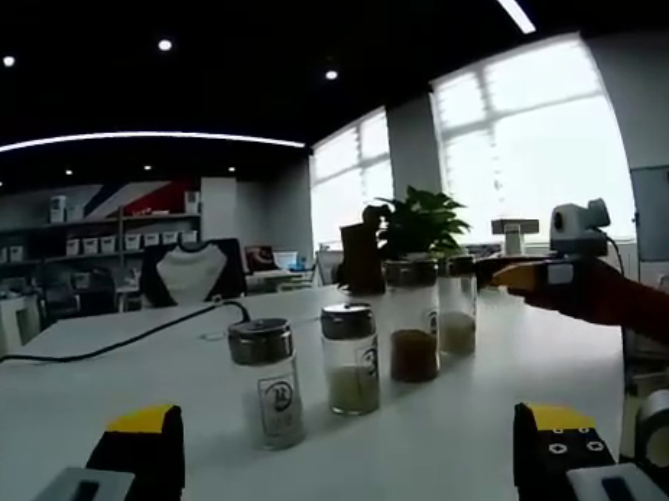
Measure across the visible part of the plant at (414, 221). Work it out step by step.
Physical size ≈ 30.2 cm
Opposite edges: (374, 226), (457, 217)
Size in the image = √((457 − 374)² + (226 − 217)²) = 83 px
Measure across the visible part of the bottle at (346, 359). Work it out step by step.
Physical size ≈ 4.0 cm
Opposite edges: (325, 361), (376, 357)
Size in the image = √((376 − 325)² + (361 − 357)²) = 51 px
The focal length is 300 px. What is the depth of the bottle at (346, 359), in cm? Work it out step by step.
Depth = focal length × physical size / size in the image = 300 × 4.0 / 51 = 23.5 cm
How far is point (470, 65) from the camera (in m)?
2.189
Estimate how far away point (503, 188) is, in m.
2.250
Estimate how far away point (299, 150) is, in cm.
454.9
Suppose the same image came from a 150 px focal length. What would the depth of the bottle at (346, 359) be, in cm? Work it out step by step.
Depth = focal length × physical size / size in the image = 150 × 4.0 / 51 = 11.8 cm
